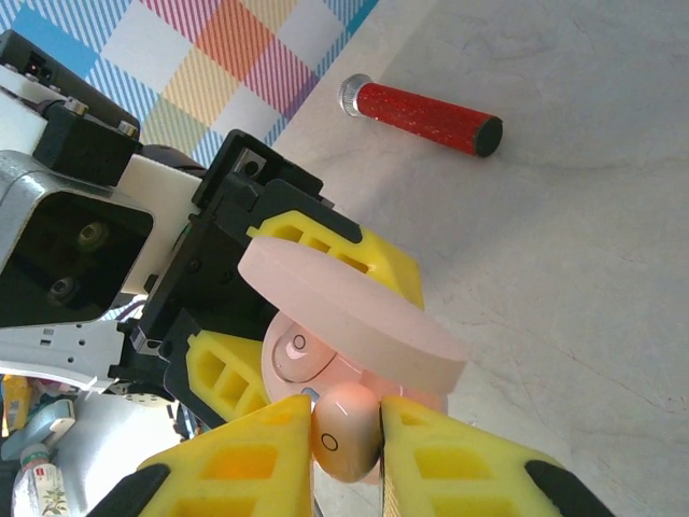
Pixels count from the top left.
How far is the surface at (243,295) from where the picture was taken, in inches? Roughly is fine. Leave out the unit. 7
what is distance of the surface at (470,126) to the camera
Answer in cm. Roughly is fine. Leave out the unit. 38
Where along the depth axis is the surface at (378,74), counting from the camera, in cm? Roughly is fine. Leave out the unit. 56
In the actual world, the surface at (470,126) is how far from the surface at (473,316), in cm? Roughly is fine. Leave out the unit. 17
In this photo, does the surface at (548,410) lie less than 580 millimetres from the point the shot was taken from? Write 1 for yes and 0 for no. 1
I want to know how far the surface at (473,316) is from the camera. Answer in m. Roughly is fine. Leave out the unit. 0.36
